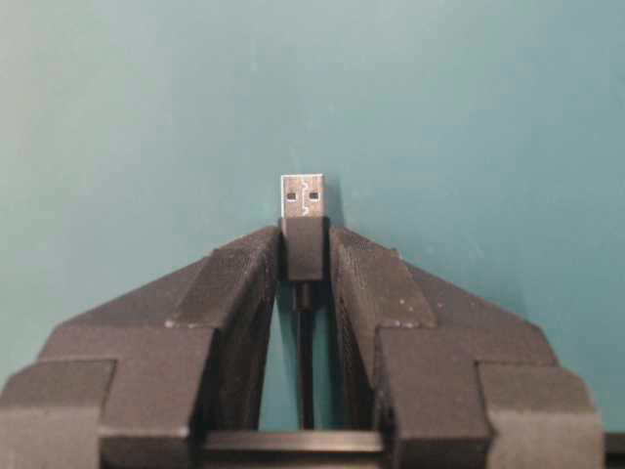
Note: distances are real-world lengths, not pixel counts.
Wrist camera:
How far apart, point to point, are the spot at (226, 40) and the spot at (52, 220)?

5.9 cm

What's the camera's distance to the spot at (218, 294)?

9.5 cm

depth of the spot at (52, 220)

15.0 cm

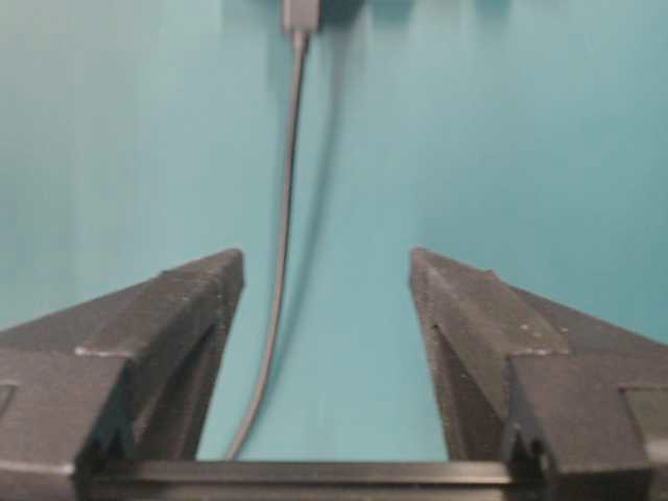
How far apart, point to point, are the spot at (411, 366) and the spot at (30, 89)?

15.5 cm

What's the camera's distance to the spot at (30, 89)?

22.3 cm

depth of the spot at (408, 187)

22.7 cm

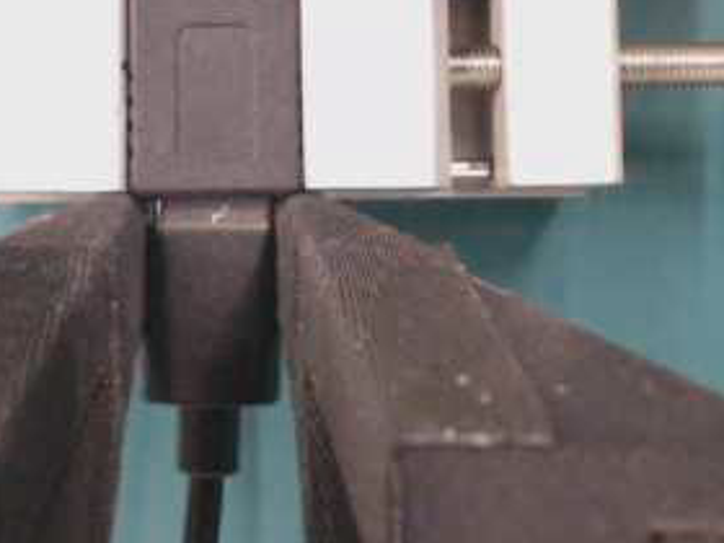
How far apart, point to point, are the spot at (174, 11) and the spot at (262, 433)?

4.3 cm

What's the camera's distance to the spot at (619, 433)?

8.8 cm

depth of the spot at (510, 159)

14.4 cm

